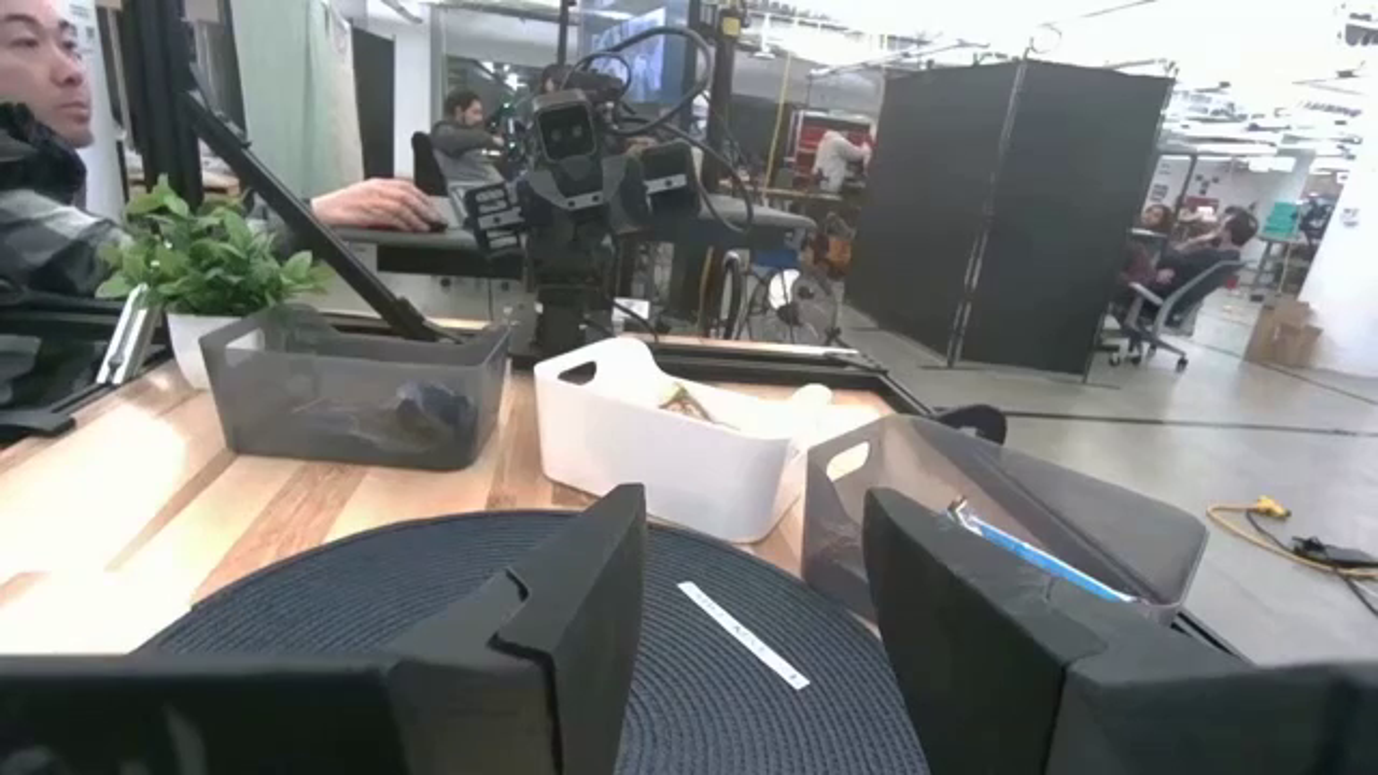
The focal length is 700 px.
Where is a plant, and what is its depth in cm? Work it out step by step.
Location: (207, 268)
Edge pixels: (204, 314), (228, 202)
Span in pixels = sqrt((228 - 204)^2 + (314 - 202)^2) = 115 px
True span: about 9.1 cm
Distance from the camera = focal length * true span / span in pixels = 700 * 9.1 / 115 = 55.4 cm
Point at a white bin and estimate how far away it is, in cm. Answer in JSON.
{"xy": [720, 472], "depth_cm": 44.7}
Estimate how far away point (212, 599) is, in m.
0.349
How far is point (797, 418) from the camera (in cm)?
54.6
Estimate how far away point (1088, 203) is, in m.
3.630
